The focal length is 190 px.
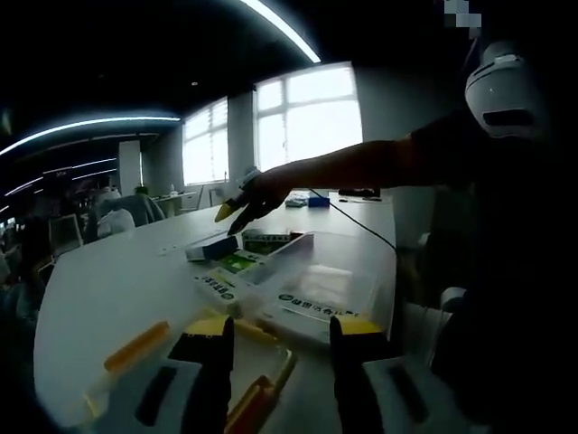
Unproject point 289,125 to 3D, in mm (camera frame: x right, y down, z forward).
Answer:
(50, -1567, 2592)

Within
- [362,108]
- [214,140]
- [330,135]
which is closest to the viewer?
[362,108]

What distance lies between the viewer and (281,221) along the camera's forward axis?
31.94 inches

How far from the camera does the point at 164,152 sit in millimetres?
4321

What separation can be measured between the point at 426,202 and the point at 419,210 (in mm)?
141

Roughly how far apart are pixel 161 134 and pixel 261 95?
371.6 centimetres

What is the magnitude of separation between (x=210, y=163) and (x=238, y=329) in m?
3.984

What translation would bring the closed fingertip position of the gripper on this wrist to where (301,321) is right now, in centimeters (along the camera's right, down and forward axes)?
(2.0, 5.7, 7.8)

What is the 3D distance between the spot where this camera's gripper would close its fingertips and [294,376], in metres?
0.109

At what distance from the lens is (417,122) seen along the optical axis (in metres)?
1.607

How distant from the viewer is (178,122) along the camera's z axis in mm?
3799

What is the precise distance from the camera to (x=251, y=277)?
0.979 feet

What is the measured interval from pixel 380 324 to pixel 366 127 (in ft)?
7.943

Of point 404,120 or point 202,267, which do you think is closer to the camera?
point 202,267

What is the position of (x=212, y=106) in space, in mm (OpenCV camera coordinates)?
(-1564, -2604, 3230)

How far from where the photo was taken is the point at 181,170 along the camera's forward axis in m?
4.050

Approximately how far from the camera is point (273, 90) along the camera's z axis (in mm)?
2563

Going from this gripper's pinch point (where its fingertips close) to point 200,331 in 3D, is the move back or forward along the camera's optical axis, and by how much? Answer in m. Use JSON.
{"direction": "back", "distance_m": 0.039}

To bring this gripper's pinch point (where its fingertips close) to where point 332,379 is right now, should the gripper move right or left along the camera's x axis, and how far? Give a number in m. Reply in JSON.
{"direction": "right", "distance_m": 0.051}

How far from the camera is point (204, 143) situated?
3.573m

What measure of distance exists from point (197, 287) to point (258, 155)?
118.93 inches

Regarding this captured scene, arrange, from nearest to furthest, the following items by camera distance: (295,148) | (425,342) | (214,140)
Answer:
(425,342), (295,148), (214,140)

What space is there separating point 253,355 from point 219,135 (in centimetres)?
394.8

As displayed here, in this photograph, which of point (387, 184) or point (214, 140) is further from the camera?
point (214, 140)

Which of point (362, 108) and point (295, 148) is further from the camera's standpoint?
point (295, 148)

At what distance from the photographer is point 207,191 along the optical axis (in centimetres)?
362.9

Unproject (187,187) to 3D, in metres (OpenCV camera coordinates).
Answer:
(-2.394, -0.995, 4.113)
